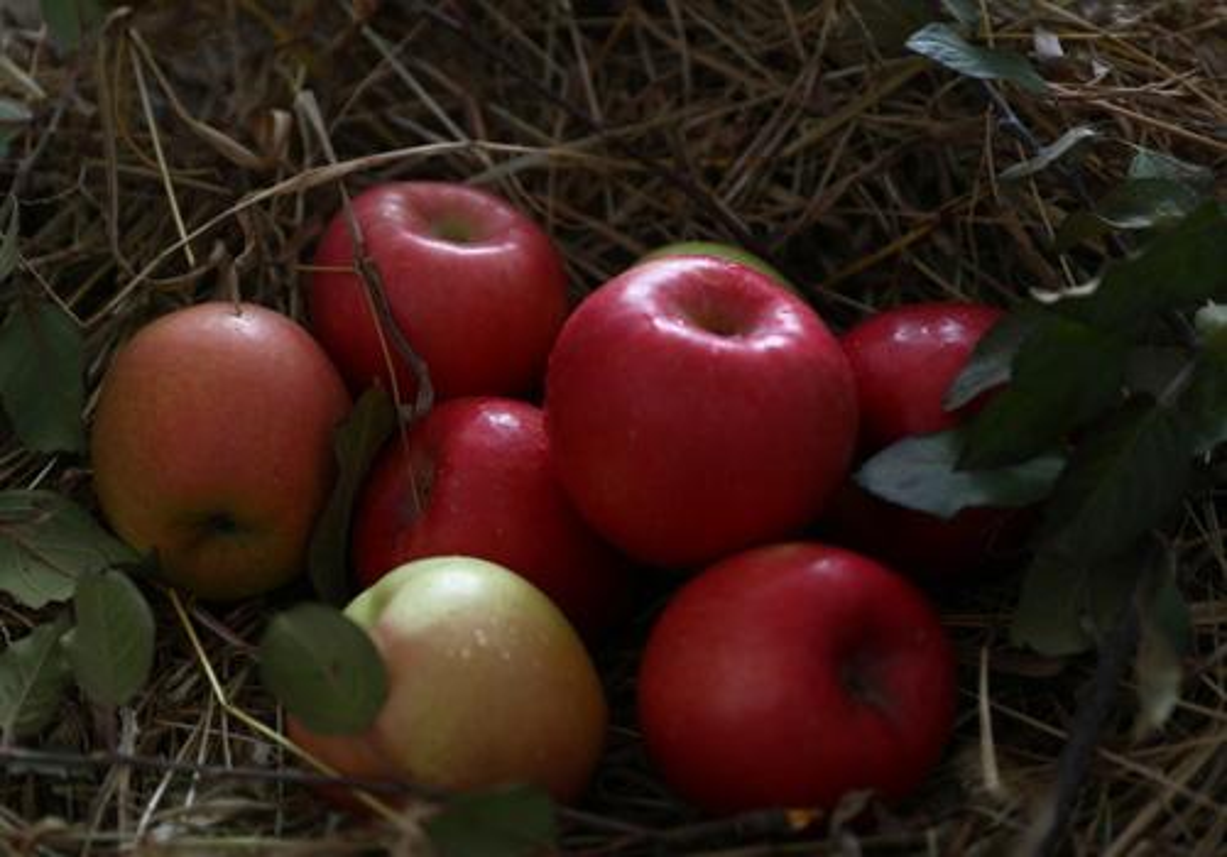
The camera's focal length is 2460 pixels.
Is point (922, 263) farther from the camera than the dark red apple at (794, 681), or is it the other way around?
=> point (922, 263)
Is point (833, 527) farther from the camera than point (371, 667), or is it the other way around?
=> point (833, 527)
Is point (260, 250) farther from the camera than the yellow-green apple at (471, 684), or is it the other way around?
=> point (260, 250)
What's the depth of the green leaf at (346, 488) in this frame (centimetres)? Roughly is fine. Just the number.
=> 65
What is the direct line distance between the yellow-green apple at (471, 684) and the dark red apple at (794, 681) (centimetres)? Roughly is fine. Just the number.
=> 7
From point (833, 527), how far is point (371, 667) (centimetres)? Roughly is fine. Just the number.
=> 15
